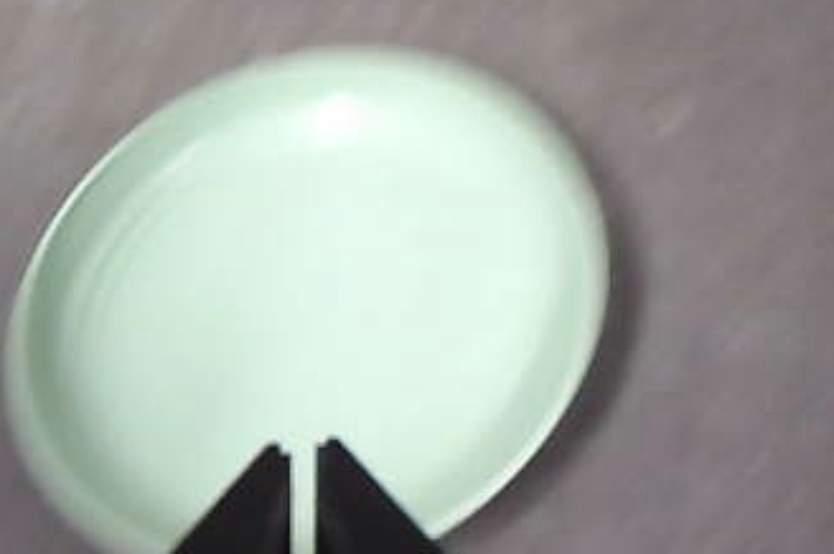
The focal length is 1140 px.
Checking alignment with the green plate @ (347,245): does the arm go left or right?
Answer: right
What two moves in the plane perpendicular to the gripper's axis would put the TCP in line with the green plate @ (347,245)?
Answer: right: 1.7 centimeters; down: 8.9 centimeters
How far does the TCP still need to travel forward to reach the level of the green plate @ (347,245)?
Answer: 27.2 centimeters
